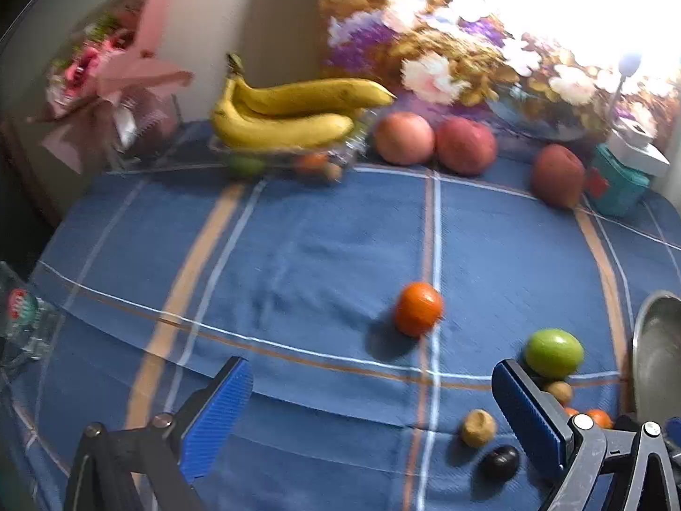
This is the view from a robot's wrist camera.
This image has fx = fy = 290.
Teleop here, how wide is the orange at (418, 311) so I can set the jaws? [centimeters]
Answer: Around 3.8 cm, I'd say.
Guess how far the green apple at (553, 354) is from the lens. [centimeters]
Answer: 17.5 cm or so.
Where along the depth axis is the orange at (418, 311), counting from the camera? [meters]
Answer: Approximately 0.192 m.
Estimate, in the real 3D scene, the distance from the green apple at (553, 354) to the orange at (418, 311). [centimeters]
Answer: ~10.9 cm
